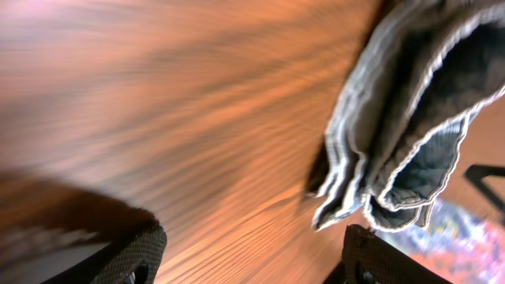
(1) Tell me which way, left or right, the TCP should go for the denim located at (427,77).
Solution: right
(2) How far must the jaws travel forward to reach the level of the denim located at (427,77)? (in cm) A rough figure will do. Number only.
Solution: 8
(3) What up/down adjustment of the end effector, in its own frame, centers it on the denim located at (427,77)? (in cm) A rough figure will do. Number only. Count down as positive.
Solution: -4
